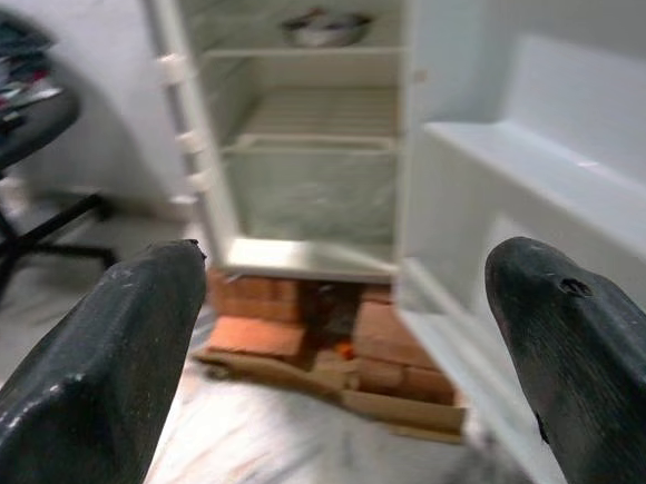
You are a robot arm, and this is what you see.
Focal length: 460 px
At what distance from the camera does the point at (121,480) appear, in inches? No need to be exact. 3 in
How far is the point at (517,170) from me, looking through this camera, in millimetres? 433 mm
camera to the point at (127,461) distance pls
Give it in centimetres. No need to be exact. 7 cm
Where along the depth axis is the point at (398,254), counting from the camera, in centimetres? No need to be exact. 70 cm
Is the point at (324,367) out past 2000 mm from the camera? no
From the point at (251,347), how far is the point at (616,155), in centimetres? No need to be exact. 76 cm
